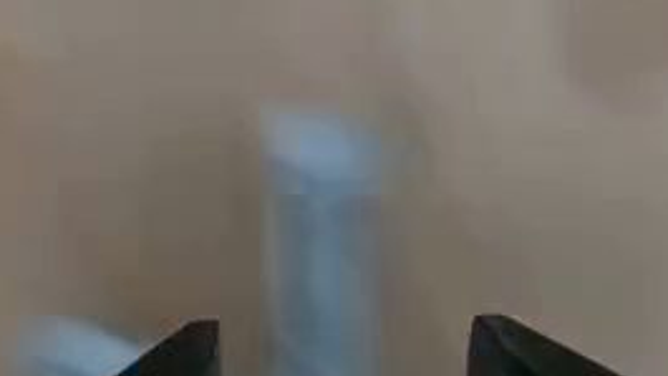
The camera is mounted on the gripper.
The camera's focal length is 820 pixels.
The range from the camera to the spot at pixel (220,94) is 11.9 cm.
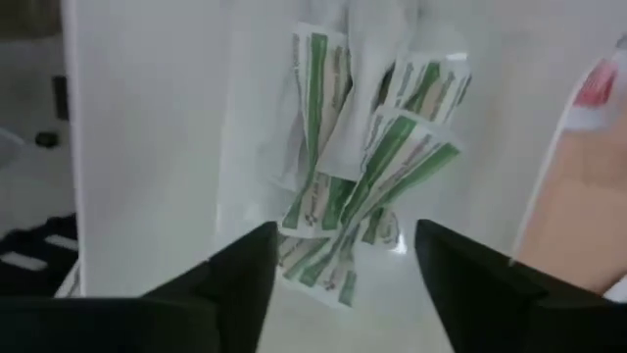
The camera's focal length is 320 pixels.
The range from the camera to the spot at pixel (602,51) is 12.6 cm.
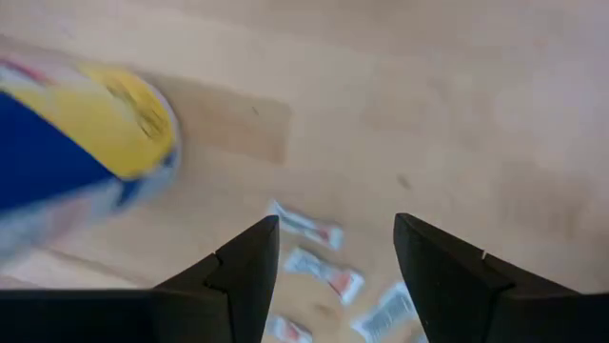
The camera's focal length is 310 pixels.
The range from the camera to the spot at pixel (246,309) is 6.9 cm.
